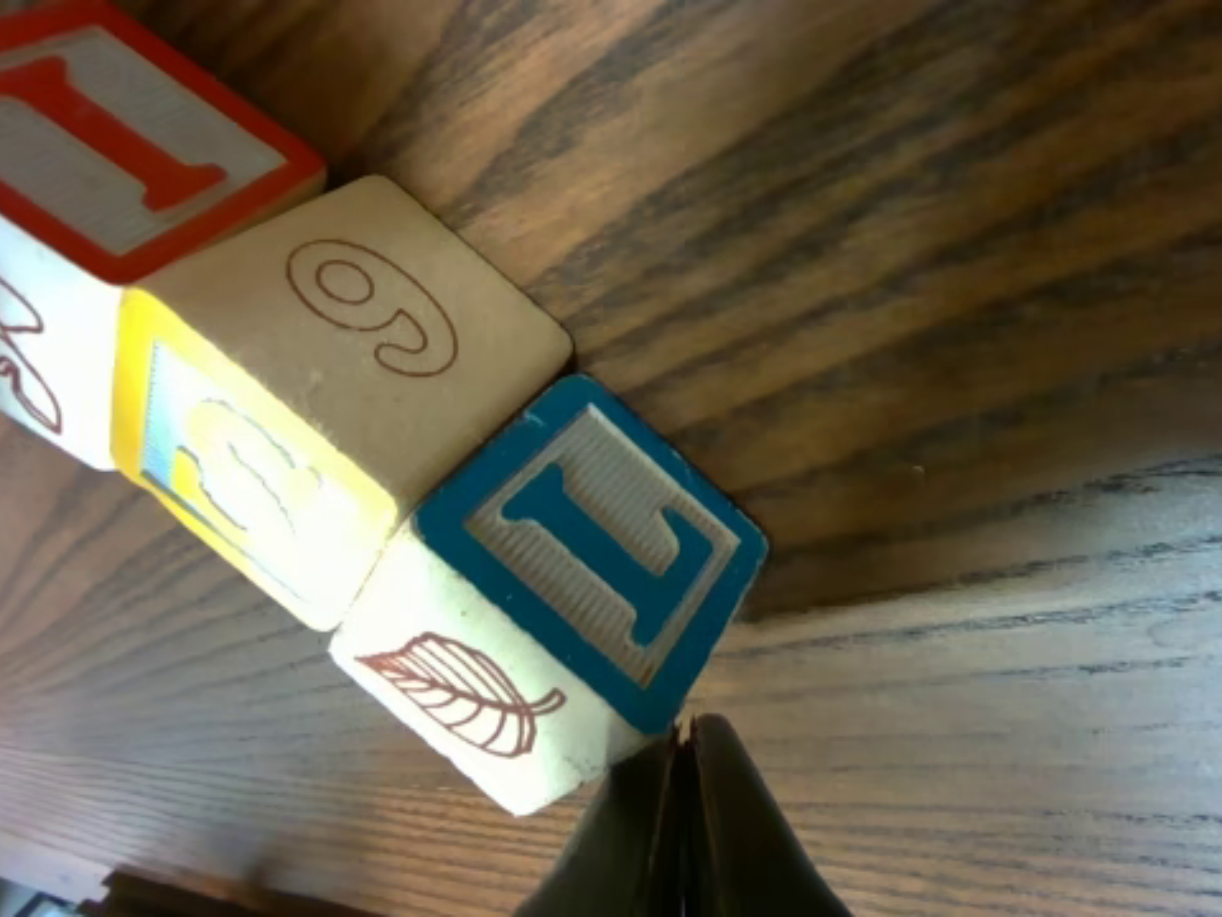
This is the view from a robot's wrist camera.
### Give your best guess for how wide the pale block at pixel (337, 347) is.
Side to side, the width of the pale block at pixel (337, 347) is about 1.1 inches.

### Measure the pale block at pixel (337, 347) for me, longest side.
Physically, the pale block at pixel (337, 347) is about 1.6 inches in length.

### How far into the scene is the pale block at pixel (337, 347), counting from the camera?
Relative to the camera, the pale block at pixel (337, 347) sits at a depth of 3.0 inches.

